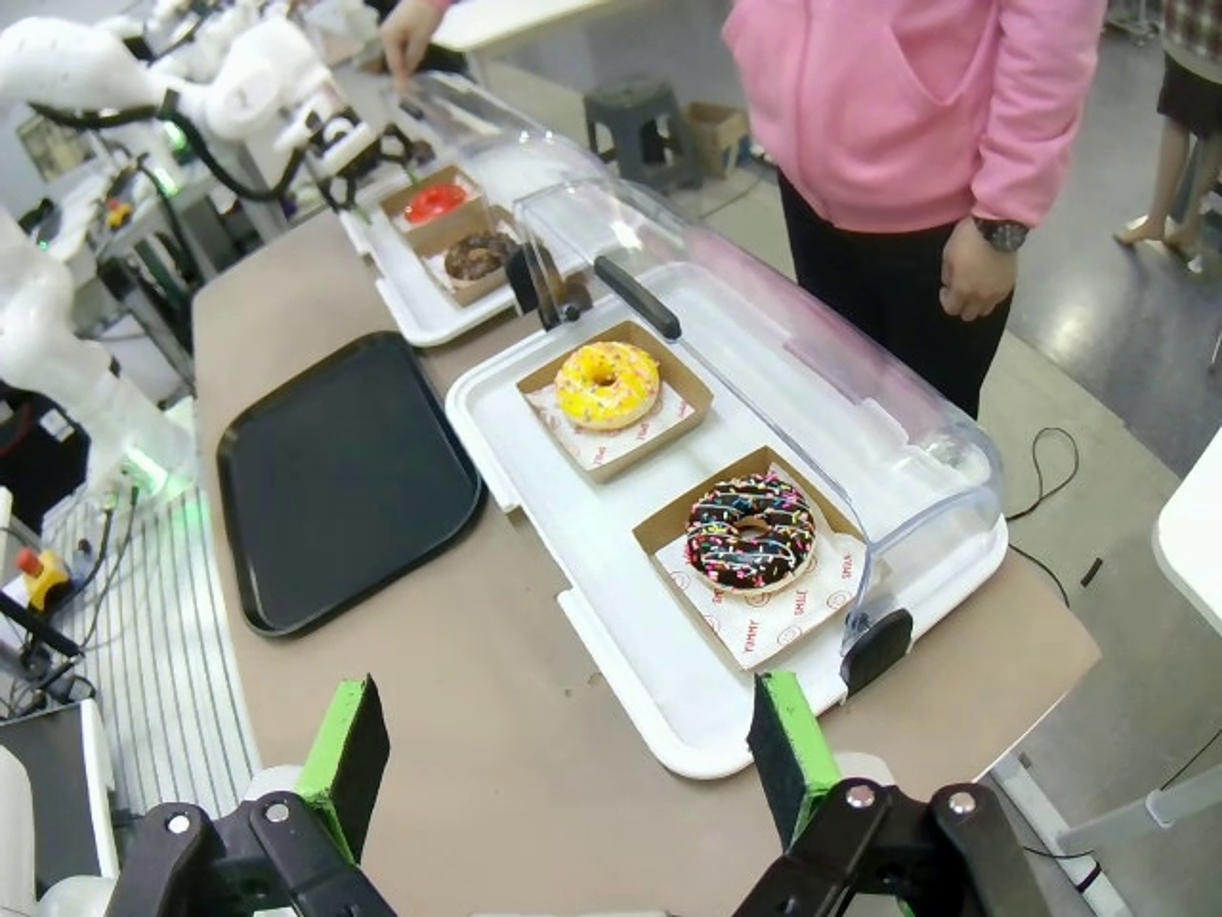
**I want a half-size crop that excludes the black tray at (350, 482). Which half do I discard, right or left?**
left

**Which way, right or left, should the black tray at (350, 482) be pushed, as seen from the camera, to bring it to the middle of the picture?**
right

